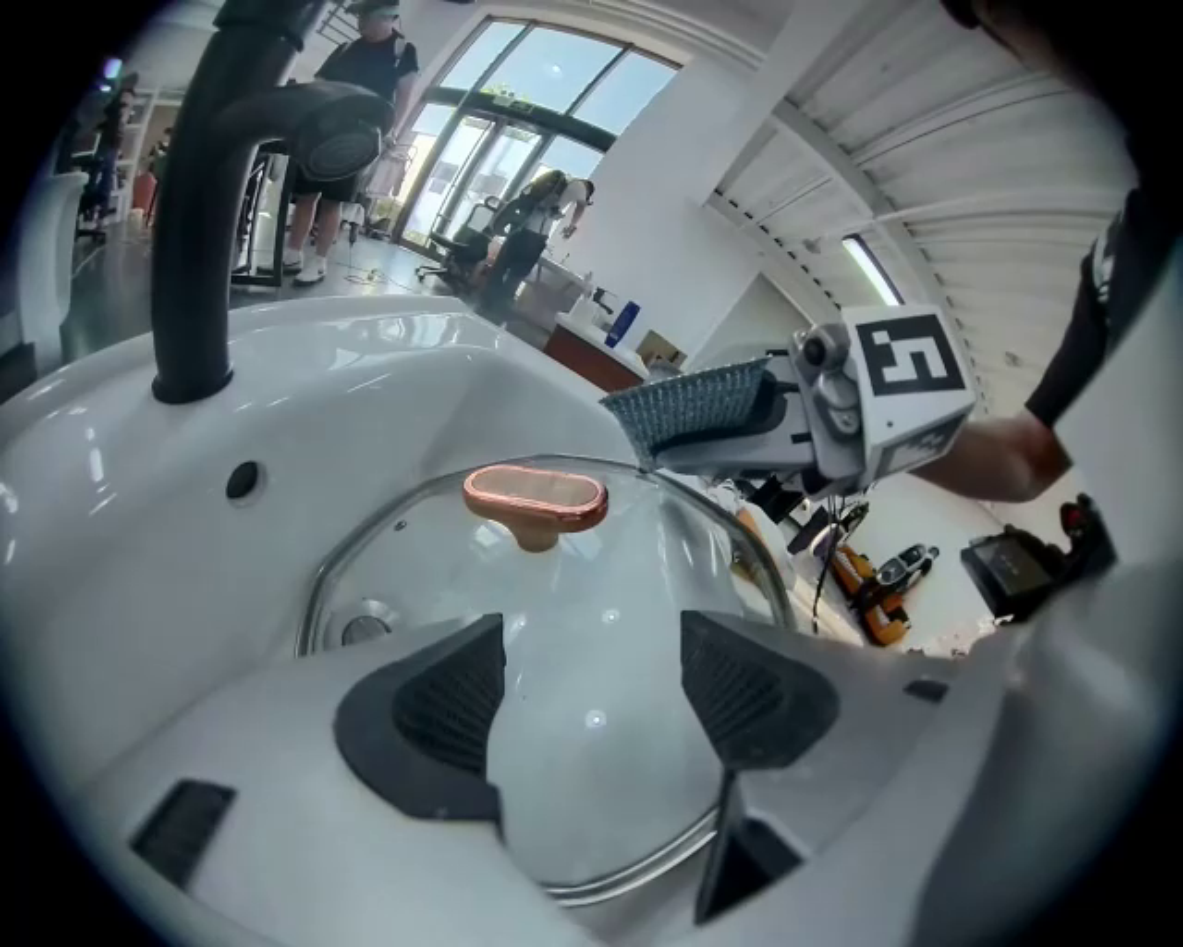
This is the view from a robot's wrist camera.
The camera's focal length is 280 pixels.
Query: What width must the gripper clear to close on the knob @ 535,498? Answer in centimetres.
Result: Around 4.0 centimetres
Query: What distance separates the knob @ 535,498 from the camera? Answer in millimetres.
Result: Around 123 millimetres
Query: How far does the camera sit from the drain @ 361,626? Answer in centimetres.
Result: Around 14.5 centimetres
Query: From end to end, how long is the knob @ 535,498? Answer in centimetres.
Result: Around 6.5 centimetres
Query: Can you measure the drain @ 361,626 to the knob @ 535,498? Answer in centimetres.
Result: Around 16.5 centimetres
